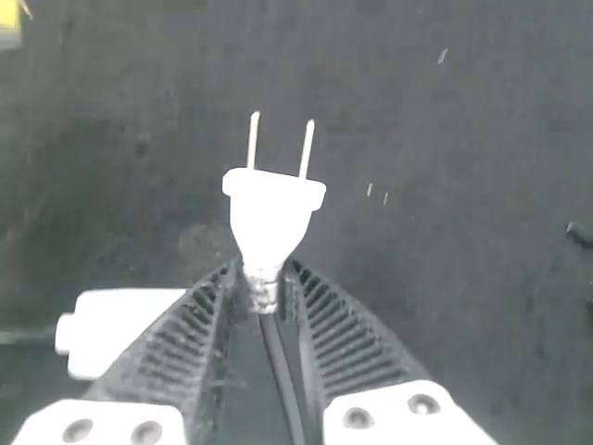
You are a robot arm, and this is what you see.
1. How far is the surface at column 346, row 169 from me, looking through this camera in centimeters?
20.2 centimeters
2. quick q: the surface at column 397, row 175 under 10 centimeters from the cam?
No
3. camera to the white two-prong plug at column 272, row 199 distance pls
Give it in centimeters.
11.3 centimeters
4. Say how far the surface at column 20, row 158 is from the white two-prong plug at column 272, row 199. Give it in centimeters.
13.0 centimeters
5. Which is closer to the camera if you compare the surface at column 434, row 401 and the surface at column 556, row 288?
The surface at column 434, row 401
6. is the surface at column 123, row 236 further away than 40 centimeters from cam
No
